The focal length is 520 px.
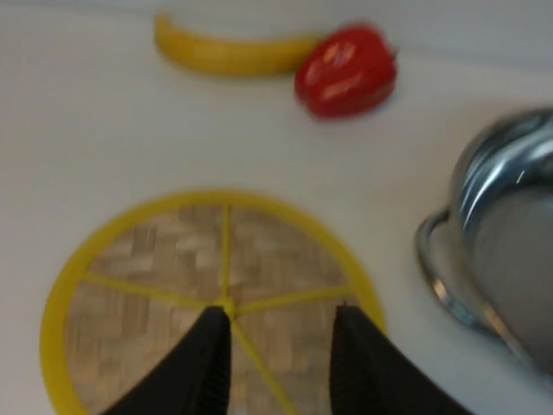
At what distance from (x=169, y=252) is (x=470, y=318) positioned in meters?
0.20

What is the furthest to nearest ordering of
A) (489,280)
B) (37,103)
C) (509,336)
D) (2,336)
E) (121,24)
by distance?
(121,24) > (37,103) > (489,280) > (2,336) > (509,336)

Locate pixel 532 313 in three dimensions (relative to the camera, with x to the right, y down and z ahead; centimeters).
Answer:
(18.0, 7.5, 36.8)

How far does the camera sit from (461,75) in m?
0.53

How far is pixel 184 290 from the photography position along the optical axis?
329 mm

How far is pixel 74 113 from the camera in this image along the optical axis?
0.43 metres

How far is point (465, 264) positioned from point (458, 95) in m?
0.25

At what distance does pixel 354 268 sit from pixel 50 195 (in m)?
0.23

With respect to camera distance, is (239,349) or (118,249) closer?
(239,349)

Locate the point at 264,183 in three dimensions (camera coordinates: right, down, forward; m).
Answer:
(-0.010, -0.020, 0.415)

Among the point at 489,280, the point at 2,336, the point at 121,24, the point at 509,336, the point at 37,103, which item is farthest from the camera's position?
the point at 121,24

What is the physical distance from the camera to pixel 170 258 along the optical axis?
13.60 inches

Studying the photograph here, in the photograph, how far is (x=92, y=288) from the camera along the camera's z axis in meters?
0.33

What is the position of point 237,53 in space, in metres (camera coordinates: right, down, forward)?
(-0.034, -0.133, 0.454)

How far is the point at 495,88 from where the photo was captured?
0.52m

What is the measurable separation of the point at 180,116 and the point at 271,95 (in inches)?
3.38

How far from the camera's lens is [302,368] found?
1.044ft

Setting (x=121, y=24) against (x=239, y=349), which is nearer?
(x=239, y=349)

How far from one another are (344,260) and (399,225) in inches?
2.60

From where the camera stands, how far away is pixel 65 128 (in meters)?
0.42

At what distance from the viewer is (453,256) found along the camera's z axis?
1.069 ft

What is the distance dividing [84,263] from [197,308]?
85 millimetres
